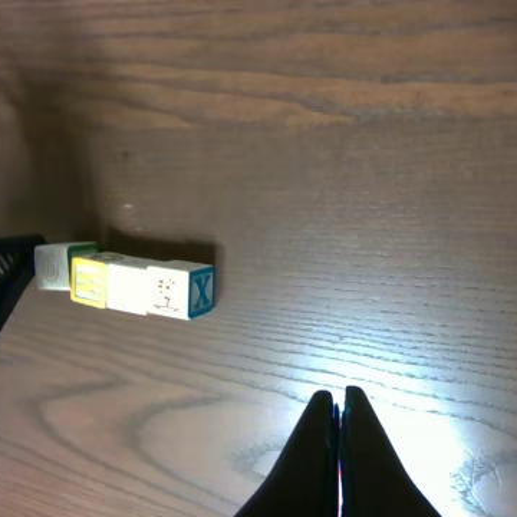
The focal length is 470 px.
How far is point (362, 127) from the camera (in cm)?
26.5
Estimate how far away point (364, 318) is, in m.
0.277
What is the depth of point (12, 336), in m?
0.373
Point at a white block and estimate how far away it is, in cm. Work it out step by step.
Pixel: (183, 280)
Edge pixels: (151, 290), (214, 290)
Apparent size = 214 - 151 = 63 px
Physical size: about 3.8 cm
Distance = focal length * physical size / apparent size = 470 * 3.8 / 63 = 28.3 cm
